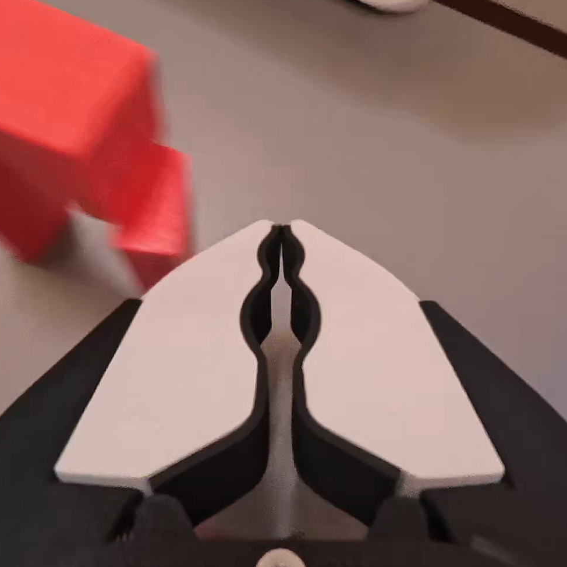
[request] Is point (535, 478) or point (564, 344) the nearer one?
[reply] point (535, 478)
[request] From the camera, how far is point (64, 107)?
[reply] 8.5 centimetres
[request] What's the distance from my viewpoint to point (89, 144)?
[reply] 8.6 centimetres
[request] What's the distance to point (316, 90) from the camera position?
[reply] 24.1 centimetres
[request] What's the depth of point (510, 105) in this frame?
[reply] 25.5 centimetres
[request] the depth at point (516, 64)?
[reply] 26.5 centimetres
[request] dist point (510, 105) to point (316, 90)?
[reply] 11.0 centimetres
